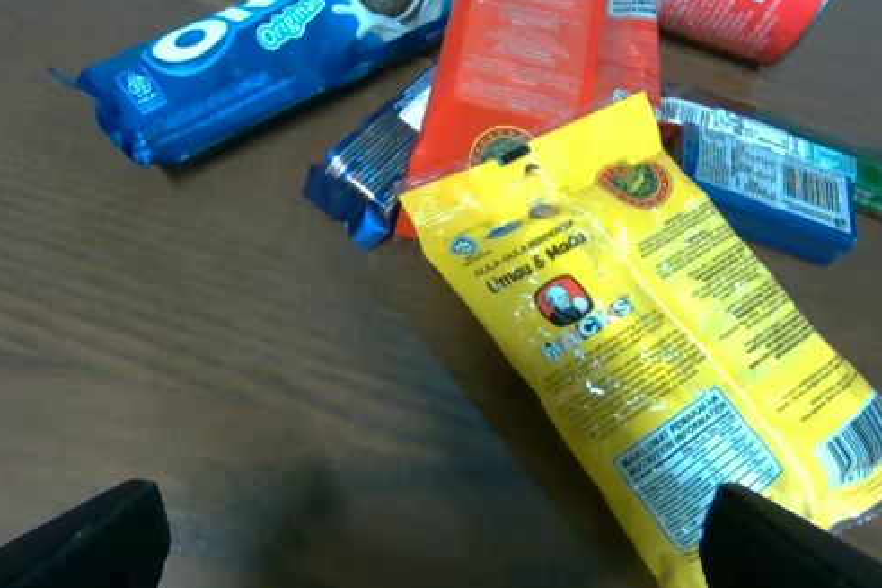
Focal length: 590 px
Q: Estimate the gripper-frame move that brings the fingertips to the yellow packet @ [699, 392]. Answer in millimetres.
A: The gripper should go 83mm right, 29mm down and 77mm forward.
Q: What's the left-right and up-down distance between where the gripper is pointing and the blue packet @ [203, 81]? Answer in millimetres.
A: 80mm left and 53mm up should do it.
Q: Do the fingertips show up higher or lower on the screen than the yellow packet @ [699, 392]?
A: The fingertips are lower in the camera image.
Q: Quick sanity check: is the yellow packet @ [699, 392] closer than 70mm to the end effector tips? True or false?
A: false
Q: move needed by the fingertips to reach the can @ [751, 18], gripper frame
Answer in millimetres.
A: Should be 153mm right, 74mm up and 236mm forward.
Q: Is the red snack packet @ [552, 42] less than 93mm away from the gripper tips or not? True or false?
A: false
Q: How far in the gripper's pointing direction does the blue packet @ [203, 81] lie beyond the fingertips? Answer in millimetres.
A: About 149mm along the axis.
